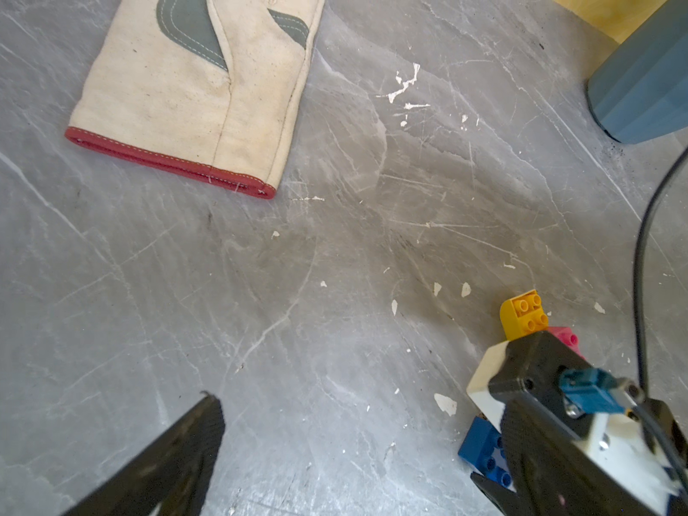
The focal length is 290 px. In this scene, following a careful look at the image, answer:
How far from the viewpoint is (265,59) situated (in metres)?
0.225

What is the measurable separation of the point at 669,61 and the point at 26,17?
55.1cm

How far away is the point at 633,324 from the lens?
30.4cm

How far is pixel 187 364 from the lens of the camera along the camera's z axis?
0.187 meters

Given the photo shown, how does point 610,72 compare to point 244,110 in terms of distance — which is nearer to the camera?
point 244,110

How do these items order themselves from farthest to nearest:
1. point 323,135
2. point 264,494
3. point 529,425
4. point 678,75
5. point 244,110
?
point 678,75 → point 323,135 → point 244,110 → point 264,494 → point 529,425

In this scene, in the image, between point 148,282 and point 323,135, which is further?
point 323,135

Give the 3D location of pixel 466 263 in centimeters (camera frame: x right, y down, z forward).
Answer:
(11.2, 0.5, 25.8)

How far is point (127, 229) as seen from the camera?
0.630 ft

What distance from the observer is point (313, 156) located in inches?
9.35

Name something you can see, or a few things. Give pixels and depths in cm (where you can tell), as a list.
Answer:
- pink brick (564, 335)
- yellow brick (523, 312): 24.0 cm

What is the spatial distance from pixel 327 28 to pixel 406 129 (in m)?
0.115

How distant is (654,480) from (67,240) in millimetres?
337

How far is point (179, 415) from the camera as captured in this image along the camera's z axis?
0.595ft

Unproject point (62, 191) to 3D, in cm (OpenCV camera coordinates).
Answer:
(-17.3, -3.9, 18.6)

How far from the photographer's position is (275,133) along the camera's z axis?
0.719 ft

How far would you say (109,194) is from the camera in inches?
7.59

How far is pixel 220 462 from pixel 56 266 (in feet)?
0.479
